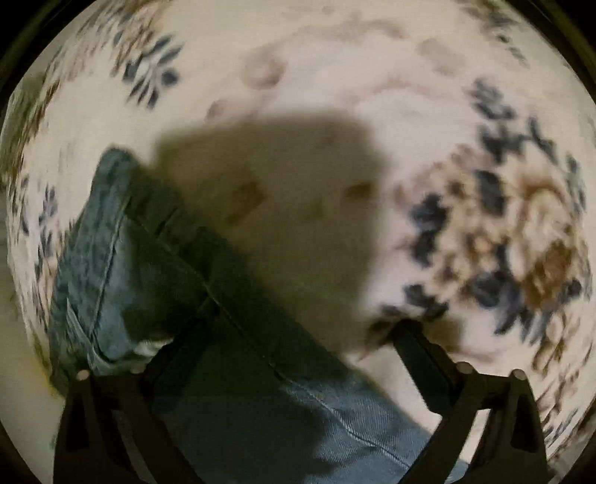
What's the distance from my viewpoint to the jeans at (111, 268)?
A: 22 millimeters B: 93 millimeters C: 45 millimeters

B

How far is it from point (384, 304) over to the jeans at (111, 268)?
A: 140 millimeters B: 304 millimeters C: 30 millimeters D: 65 millimeters

A

Compute the depth of point (251, 407) in camera coordinates.
A: 189 millimeters B: 52 millimeters C: 362 millimeters D: 99 millimeters

D

camera to point (384, 304) distance pls
A: 96 millimeters B: 188 millimeters

A

